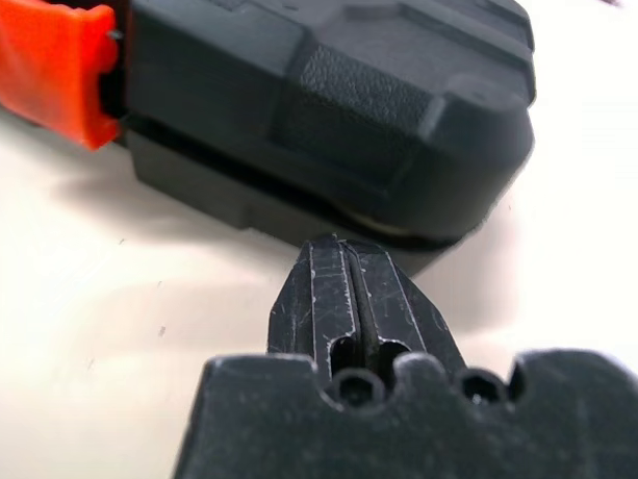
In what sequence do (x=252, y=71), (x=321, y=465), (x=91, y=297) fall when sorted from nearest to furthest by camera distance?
(x=321, y=465) → (x=252, y=71) → (x=91, y=297)

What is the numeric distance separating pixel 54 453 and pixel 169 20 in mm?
96

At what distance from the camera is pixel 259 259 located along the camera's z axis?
13.0 cm

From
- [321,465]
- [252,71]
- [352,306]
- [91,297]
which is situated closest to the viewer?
[321,465]

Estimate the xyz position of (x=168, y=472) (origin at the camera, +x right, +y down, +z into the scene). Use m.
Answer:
(-0.034, 0.053, 0.092)

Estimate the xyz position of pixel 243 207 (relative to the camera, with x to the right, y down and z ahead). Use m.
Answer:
(-0.023, -0.010, 0.123)

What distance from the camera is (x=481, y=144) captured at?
3.57 inches

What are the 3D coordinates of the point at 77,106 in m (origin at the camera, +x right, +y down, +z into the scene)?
(-0.058, -0.032, 0.097)

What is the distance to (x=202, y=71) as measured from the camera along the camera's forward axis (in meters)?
0.089

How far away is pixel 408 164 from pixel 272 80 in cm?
3.4

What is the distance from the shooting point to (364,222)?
0.106 m

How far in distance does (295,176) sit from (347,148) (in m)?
0.016

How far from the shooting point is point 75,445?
0.090 meters

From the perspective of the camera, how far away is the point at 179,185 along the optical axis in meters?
0.124

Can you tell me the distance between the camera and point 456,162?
3.56 inches

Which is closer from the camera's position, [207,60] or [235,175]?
[207,60]

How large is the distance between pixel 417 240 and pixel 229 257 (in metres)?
0.057

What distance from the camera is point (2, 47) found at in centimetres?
9.4

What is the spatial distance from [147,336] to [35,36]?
2.93 inches

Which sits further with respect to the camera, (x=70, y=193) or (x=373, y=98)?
(x=70, y=193)

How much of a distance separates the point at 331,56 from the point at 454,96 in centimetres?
2.9

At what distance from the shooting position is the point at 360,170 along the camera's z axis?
9.6cm

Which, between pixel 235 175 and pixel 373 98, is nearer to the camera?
pixel 373 98
